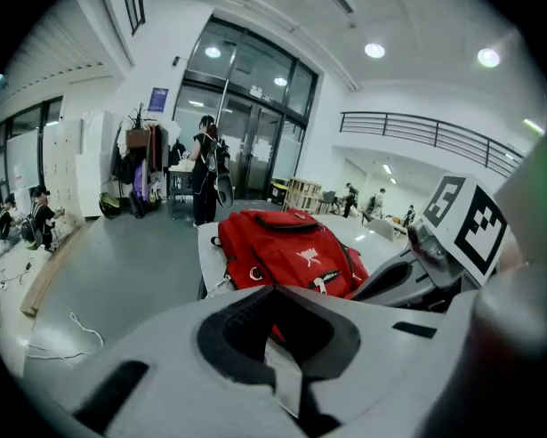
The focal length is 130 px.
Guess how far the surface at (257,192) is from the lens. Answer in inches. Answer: 146.6 in
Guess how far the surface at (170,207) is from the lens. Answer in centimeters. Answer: 209.6 cm
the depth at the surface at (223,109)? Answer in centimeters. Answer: 233.6 cm
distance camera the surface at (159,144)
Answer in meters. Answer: 1.610 m
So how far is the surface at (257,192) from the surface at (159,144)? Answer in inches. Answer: 100.9 in
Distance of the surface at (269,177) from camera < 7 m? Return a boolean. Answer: true
